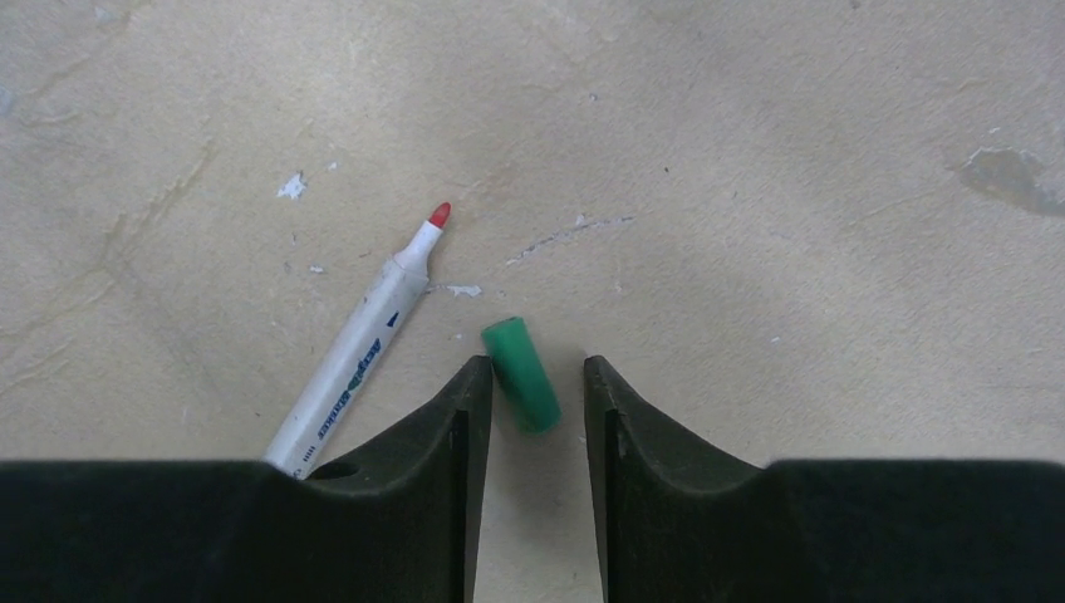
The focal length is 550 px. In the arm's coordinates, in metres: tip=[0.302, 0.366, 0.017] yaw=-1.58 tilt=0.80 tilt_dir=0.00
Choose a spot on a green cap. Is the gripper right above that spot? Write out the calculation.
Green cap: pixel (515, 361)
Spot straight below the gripper: (537, 366)
Gap right in the picture ≈ -0.006 m
Gap up in the picture ≈ 0.002 m
Picture right, in the arm's axes = (cos(yaw), sin(yaw)) = (cos(-1.58), sin(-1.58)) = (-0.009, -1.000)
Picture up, in the arm's axes = (-sin(yaw), cos(yaw)) = (1.000, -0.009)
Move = gap right × picture right + gap up × picture up = -0.006 × (-0.009, -1.000) + 0.002 × (1.000, -0.009) = (0.002, 0.006) m
New position = tip + move = (0.302, 0.366) + (0.002, 0.006) = (0.304, 0.372) m
Distance to move = √(0.002² + 0.006²) = 0.006 m
Lined up (within 0.02 m)? 0.006 < 0.02, so yes
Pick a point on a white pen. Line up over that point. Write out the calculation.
White pen: pixel (353, 357)
Spot straight below the gripper: (537, 366)
Gap right in the picture ≈ -0.048 m
Gap up in the picture ≈ 0.004 m
Picture right, in the arm's axes = (cos(yaw), sin(yaw)) = (cos(-1.58), sin(-1.58)) = (-0.009, -1.000)
Picture up, in the arm's axes = (-sin(yaw), cos(yaw)) = (1.000, -0.009)
Move = gap right × picture right + gap up × picture up = -0.048 × (-0.009, -1.000) + 0.004 × (1.000, -0.009) = (0.004, 0.048) m
New position = tip + move = (0.302, 0.366) + (0.004, 0.048) = (0.306, 0.414) m
Distance to move = √(0.004² + 0.048²) = 0.048 m
Already lined up (within 0.02 m)? 0.048 ≥ 0.02, so no
